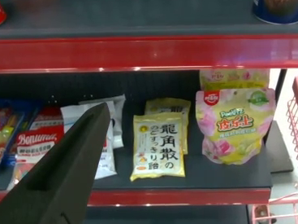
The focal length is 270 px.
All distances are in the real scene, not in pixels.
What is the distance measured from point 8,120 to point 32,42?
552 millimetres

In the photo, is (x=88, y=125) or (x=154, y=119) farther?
(x=154, y=119)

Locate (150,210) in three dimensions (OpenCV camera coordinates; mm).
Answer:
(5, 385, 1039)

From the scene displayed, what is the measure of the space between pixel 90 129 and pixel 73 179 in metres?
0.02

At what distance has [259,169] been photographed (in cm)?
64.3

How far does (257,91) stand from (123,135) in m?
0.38

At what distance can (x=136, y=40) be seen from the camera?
31.4 cm

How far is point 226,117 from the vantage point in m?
0.56

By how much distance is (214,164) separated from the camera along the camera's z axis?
2.192 feet

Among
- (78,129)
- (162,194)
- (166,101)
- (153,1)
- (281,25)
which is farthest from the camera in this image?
(166,101)

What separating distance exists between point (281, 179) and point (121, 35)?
114.6 centimetres

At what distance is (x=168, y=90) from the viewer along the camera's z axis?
0.80 metres

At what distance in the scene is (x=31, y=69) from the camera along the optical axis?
349 mm

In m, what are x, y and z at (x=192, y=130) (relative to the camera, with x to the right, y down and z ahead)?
(0.123, 0.054, 0.752)

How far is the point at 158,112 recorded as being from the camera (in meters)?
0.76

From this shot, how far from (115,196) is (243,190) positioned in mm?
314

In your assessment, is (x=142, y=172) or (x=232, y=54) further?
(x=142, y=172)

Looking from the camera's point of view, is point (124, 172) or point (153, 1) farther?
point (124, 172)

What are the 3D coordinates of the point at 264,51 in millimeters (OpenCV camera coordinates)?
(134, -70, 295)

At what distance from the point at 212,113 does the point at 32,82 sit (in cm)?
56.8

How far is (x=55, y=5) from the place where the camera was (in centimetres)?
38.8

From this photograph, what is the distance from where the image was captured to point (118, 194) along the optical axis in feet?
2.16

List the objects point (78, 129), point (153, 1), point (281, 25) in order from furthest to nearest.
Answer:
point (153, 1), point (281, 25), point (78, 129)
